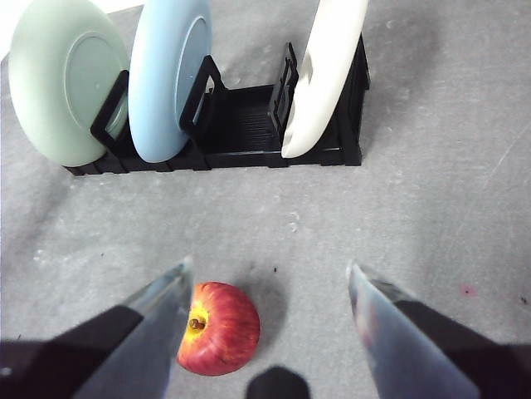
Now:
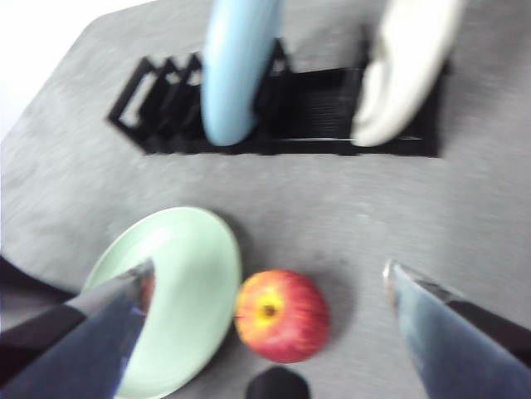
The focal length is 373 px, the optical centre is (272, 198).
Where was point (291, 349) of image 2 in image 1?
[218, 360]
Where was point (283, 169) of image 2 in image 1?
[217, 184]
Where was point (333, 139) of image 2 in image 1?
[265, 152]
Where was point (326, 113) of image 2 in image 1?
[257, 127]
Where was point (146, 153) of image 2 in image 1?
[77, 174]
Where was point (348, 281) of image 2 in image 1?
[280, 288]
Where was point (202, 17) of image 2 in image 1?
[137, 37]
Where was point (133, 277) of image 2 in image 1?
on the gripper
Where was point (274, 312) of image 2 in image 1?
[200, 324]
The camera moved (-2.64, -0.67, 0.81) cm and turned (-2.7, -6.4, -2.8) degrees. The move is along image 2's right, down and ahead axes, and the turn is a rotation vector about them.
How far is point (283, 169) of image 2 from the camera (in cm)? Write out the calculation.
Match in image 1: (217, 184)
Lens distortion: small
Without the rotation = (217, 184) rotated by (2.7, 6.4, 2.8) degrees = (260, 165)
Parallax in x = 260 − 283 = -23 px
Pixels from centre = 260 − 272 = -12 px
Depth = (focal length × move right − pixels from centre × move ahead) ÷ parallax = (373 × (-2.64) − (-12) × 0.81) ÷ (-23) = (-984.72 − (-9.72)) ÷ (-23) = -975 ÷ (-23) = 42.4 cm
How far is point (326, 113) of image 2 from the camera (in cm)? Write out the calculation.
Match in image 1: (257, 127)
Lens distortion: small
Without the rotation = (257, 127) rotated by (2.7, 6.4, 2.8) degrees = (303, 109)
Parallax in x = 303 − 326 = -23 px
Pixels from centre = 303 − 272 = 31 px
Depth = (focal length × move right − pixels from centre × move ahead) ÷ parallax = (373 × (-2.64) − 31 × 0.81) ÷ (-23) = (-984.72 − 25.11) ÷ (-23) = -1009.83 ÷ (-23) = 43.9 cm
